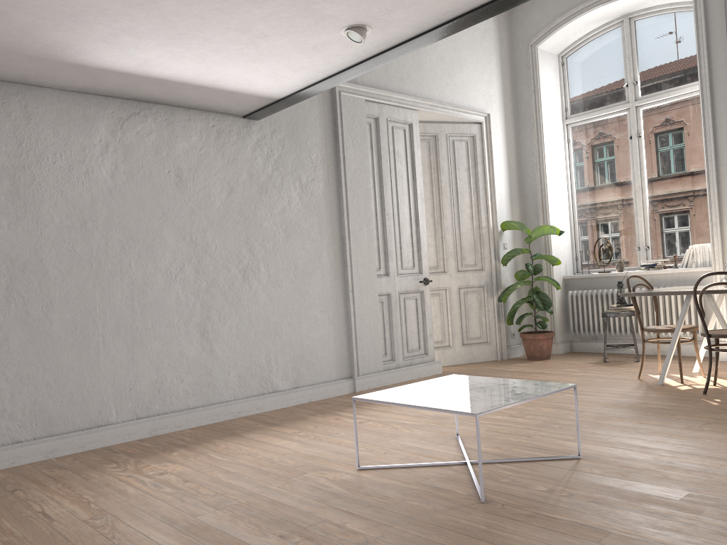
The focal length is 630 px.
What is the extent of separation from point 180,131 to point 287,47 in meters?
1.45

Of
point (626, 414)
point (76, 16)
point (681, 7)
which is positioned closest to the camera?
point (76, 16)

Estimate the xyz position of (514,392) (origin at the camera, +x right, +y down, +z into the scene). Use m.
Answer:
(0.77, 0.59, 3.23)

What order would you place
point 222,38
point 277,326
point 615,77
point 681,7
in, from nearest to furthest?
point 222,38, point 277,326, point 681,7, point 615,77

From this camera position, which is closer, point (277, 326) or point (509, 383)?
point (509, 383)

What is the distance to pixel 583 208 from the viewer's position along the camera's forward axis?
784 cm

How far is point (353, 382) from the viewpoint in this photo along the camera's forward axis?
5.87 metres

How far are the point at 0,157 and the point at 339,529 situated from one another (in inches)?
126

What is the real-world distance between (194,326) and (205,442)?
0.98 meters

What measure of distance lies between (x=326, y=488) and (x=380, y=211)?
363cm

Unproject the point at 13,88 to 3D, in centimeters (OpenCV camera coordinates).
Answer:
(-228, -124, 410)

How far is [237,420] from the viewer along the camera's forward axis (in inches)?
194

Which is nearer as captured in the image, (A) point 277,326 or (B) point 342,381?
(A) point 277,326

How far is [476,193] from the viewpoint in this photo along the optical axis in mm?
7415

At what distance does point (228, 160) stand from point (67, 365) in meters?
2.00

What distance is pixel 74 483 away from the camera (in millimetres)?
3502

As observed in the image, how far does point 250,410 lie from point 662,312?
4.51 m

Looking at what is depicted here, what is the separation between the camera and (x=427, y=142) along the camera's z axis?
23.7ft

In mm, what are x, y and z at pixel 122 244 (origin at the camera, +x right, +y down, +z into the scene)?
(-1733, -241, 4526)

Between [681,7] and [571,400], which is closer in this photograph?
[571,400]

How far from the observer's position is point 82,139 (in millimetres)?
4378

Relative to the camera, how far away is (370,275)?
20.1ft

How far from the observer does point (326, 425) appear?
455 centimetres
